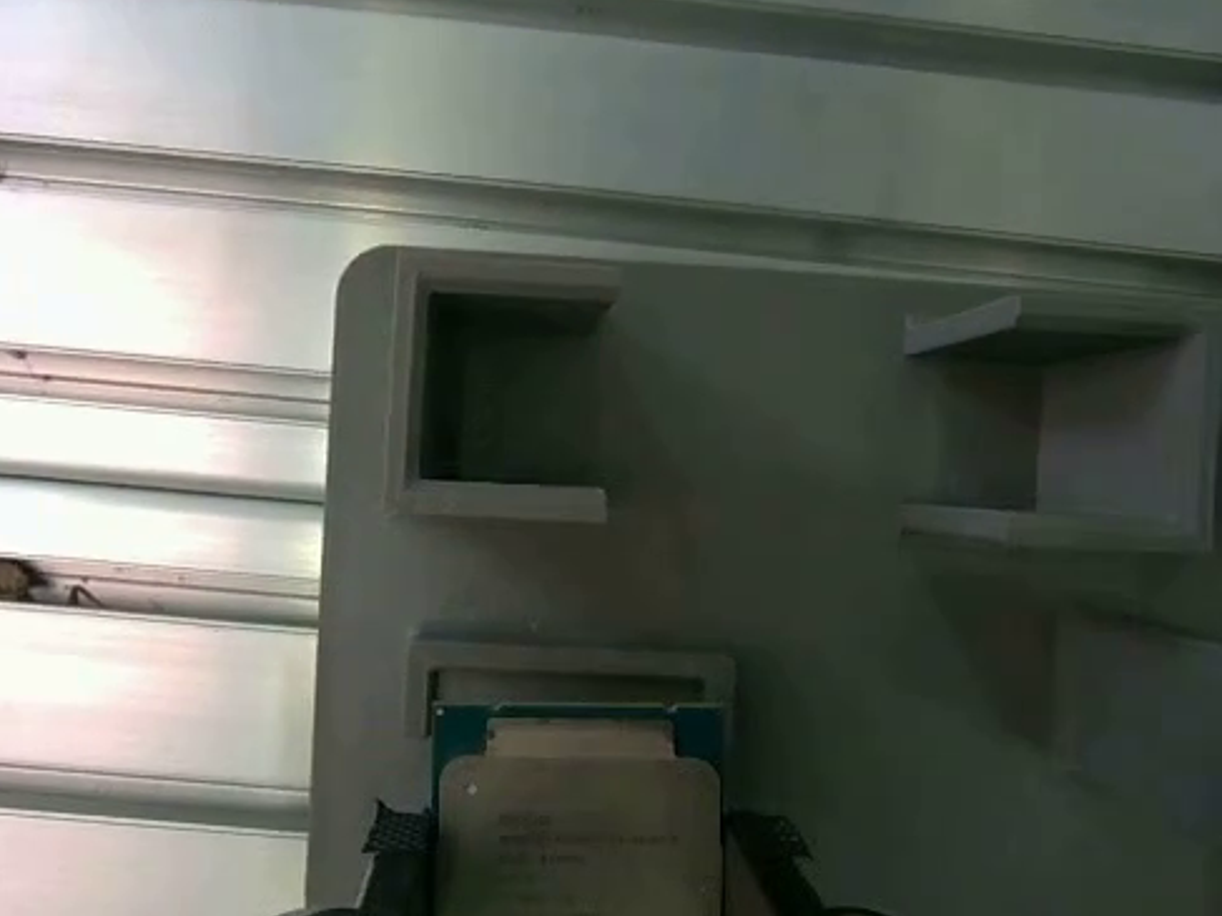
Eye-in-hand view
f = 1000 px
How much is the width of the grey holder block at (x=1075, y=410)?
4.6 cm
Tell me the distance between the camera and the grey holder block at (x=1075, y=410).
17.7 cm
